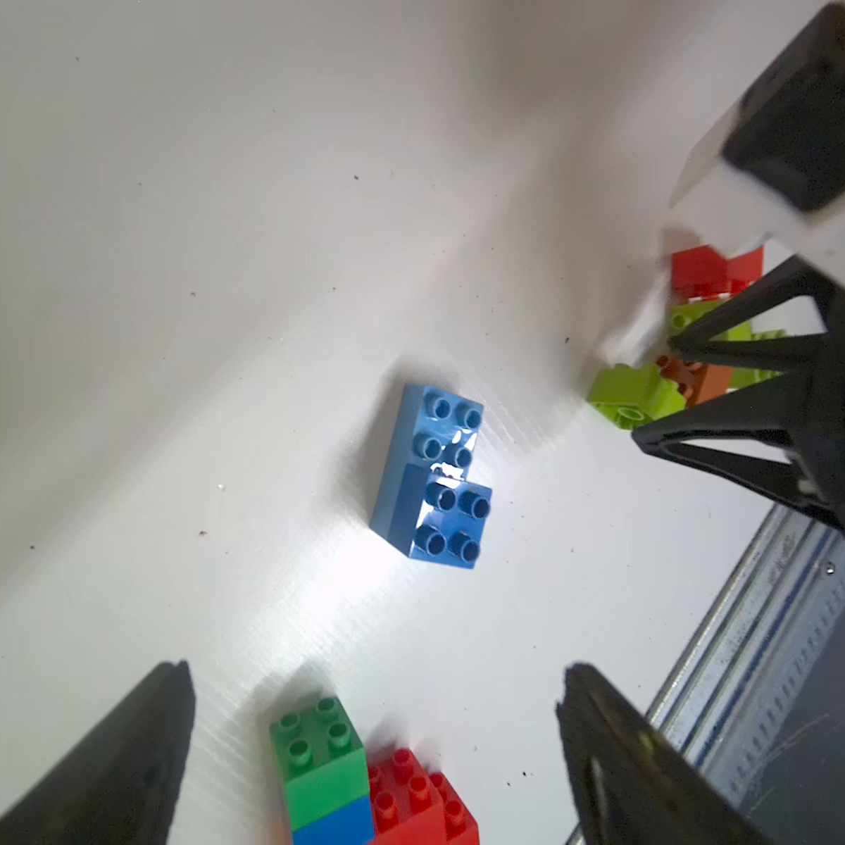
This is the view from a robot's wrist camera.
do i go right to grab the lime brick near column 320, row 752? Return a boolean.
False
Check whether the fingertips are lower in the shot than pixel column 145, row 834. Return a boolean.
False.
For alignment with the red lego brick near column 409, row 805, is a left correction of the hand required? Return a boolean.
False
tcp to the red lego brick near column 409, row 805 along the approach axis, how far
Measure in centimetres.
It's 4.7 centimetres.
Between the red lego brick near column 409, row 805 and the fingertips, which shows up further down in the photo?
The red lego brick near column 409, row 805 is further down in the photo.
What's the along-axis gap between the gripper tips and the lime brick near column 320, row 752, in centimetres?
About 4.6 centimetres.
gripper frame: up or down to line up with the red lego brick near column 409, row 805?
Go down.
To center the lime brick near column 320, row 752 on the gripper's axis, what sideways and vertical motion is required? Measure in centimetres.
Shift 2.2 centimetres left and 10.1 centimetres down.
